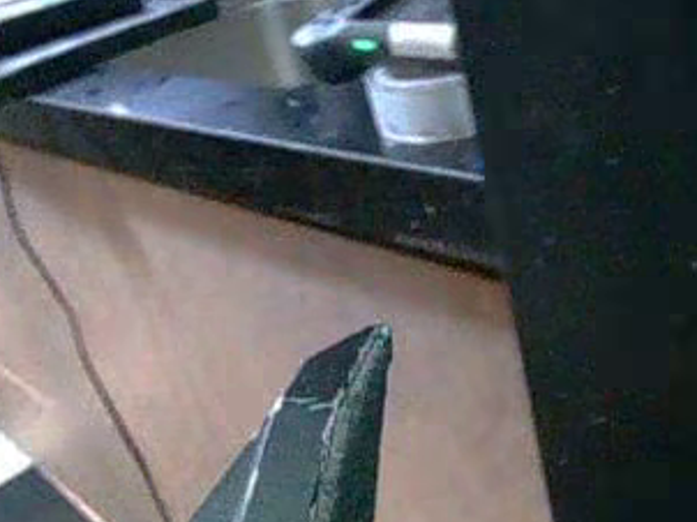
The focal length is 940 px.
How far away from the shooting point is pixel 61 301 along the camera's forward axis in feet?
3.310

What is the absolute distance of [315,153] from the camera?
488mm

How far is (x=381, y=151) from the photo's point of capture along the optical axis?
0.456 m

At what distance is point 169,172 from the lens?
2.099 feet

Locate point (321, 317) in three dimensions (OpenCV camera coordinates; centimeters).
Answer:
(-1.6, 3.5, 58.7)

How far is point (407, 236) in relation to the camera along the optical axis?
18.02 inches

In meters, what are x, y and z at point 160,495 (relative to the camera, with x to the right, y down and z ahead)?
(-0.206, 0.259, 1.079)

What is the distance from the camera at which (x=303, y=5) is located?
3.026ft

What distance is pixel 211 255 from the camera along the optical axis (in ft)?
2.216

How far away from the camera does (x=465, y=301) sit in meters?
0.457
